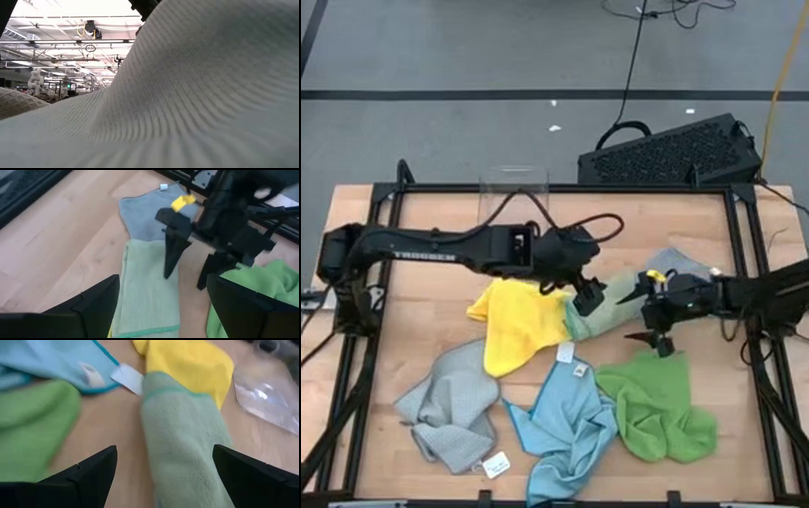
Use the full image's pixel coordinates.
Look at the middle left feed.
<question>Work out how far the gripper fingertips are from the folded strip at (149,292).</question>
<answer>170 mm</answer>
